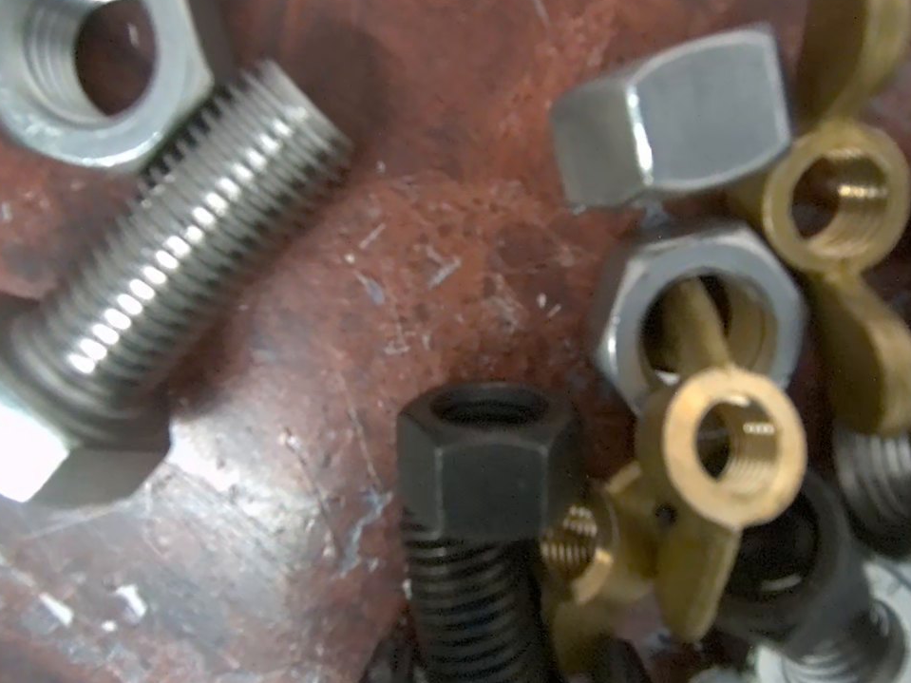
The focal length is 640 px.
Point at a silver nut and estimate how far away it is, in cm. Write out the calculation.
Location: (673, 124)
Endpoints: (554, 147), (784, 96)
Apparent size = √((784 - 554)² + (147 - 96)²) = 236 px
Real size ≈ 2.3 cm
Depth = focal length · real size / apparent size = 640 · 2.3 / 236 = 6.2 cm
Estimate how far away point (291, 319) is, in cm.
8.7
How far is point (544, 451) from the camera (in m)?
0.070
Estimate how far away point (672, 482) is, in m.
0.065
